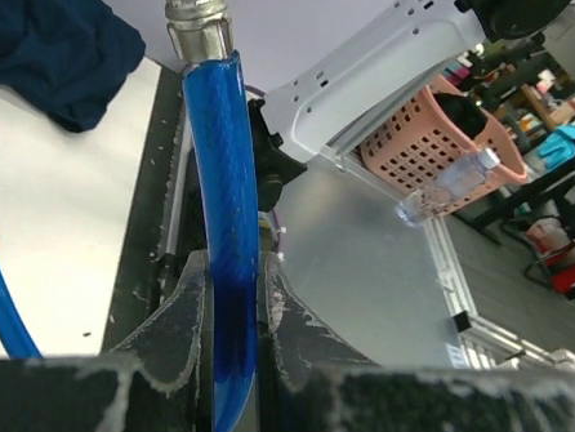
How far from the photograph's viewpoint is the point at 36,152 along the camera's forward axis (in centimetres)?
46.9

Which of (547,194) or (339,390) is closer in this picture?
(339,390)

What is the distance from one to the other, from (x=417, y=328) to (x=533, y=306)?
311.7 cm

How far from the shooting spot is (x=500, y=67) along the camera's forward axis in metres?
1.343

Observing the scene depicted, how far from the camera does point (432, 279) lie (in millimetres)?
867

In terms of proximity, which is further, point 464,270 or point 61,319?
point 464,270

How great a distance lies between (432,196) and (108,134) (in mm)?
577

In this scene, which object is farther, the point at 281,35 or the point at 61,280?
the point at 281,35

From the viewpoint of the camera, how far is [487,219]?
374.6 cm

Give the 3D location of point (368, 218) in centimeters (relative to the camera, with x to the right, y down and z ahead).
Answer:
(13.0, 0.3, 83.8)

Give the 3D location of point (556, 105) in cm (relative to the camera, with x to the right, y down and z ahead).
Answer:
(187.5, -78.0, 362.7)

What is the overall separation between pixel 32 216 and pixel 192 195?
0.178m

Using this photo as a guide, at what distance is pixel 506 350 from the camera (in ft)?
2.814

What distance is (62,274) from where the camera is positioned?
0.419 meters

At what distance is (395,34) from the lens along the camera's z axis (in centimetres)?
41.5

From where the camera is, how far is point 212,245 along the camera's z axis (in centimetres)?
11.5

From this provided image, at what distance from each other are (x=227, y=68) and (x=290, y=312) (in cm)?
4.8

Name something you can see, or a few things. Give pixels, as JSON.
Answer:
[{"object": "cable", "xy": [227, 206]}]
